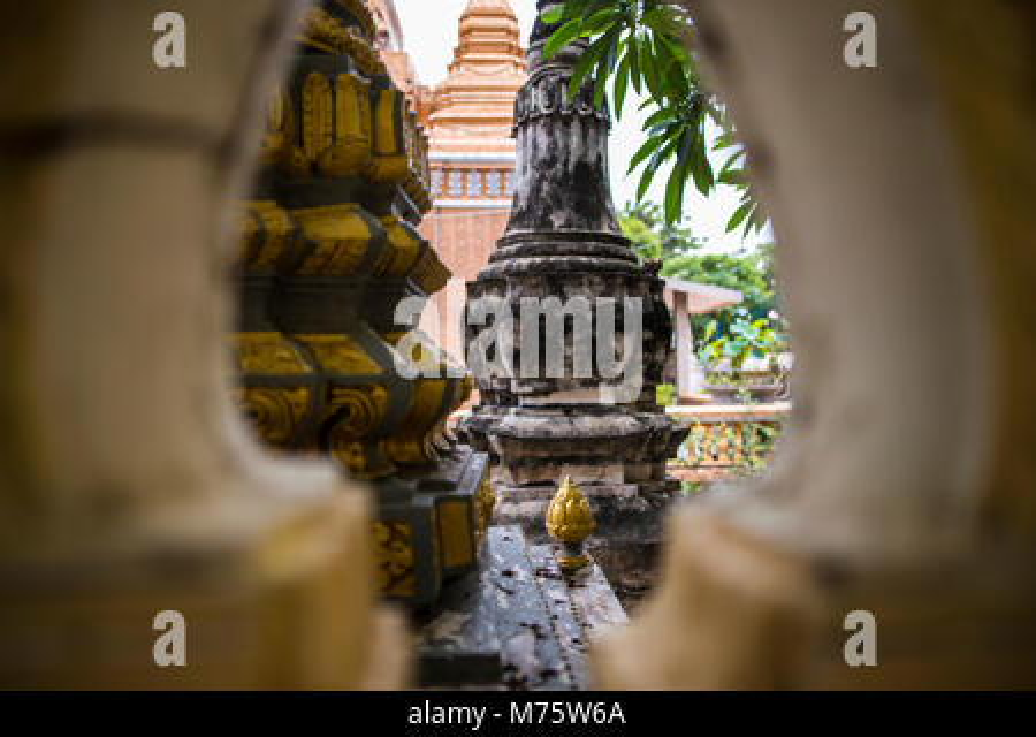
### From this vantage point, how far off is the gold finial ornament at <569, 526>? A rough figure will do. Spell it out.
five feet

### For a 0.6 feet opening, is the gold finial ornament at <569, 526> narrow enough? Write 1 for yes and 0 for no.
1

